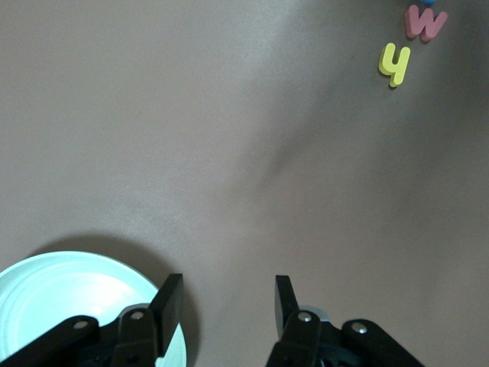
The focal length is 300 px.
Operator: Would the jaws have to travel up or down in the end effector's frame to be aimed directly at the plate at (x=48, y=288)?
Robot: Down
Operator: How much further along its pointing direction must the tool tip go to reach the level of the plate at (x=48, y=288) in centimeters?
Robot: Approximately 11.1 cm
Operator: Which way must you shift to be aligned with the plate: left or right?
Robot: Left
